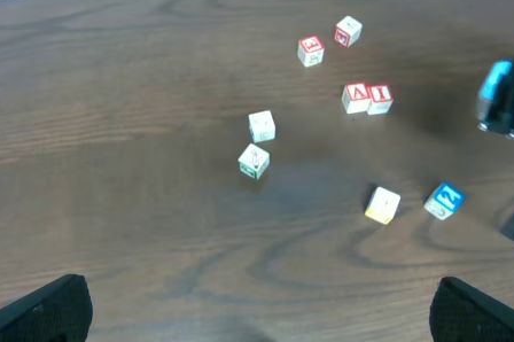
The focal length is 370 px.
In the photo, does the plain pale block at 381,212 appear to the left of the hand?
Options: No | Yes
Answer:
No
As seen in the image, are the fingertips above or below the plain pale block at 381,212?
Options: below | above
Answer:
below
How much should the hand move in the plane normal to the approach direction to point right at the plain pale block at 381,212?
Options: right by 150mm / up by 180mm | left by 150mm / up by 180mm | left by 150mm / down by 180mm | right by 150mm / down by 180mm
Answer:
right by 150mm / down by 180mm
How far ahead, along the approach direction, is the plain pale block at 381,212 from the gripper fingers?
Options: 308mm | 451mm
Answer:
308mm
